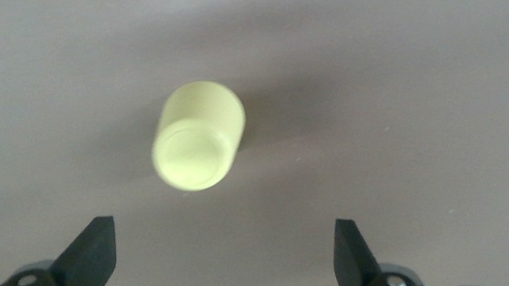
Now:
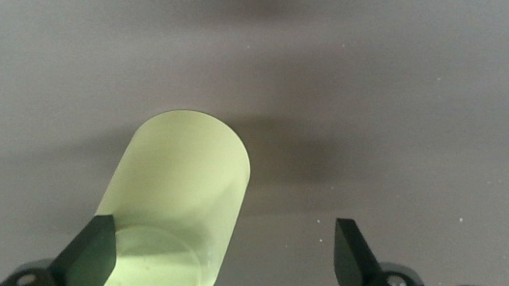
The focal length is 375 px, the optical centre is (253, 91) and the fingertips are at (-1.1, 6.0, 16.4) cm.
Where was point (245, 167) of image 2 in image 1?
[244, 116]
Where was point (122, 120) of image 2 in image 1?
[152, 98]
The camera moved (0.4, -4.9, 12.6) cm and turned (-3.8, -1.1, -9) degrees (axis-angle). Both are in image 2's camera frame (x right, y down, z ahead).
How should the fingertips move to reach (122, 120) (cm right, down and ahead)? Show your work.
In image 1: (152, 98)
Lens distortion: small
With the camera's turn undone = (152, 98) rotated by (3.8, 1.1, 9) degrees = (162, 58)
Shift in y = 58 - 120 = -62 px
Pixels from centre = 58 - 91 = -33 px
Depth = (focal length * move down - pixels from centre * move ahead) / shift = (375 * (-4.9) - (-33) * 12.6) / (-62) = (-1837.5 - (-415.8)) / (-62) = -1421.7 / (-62) = 22.9 cm
Right of the camera = (x - centre x) * depth / focal length = (122 - 253) * 22.9 / 375 = -8.0 cm
Down from the camera = (y - centre y) * depth / focal length = (120 - 91) * 22.9 / 375 = 1.8 cm
Offset = (right, down, depth) - fingertips = (-8.0, 1.8, 22.9) - (-1.1, 6.0, 16.4) = (-6.9, -4.2, 6.5) cm
Between the fingers? no
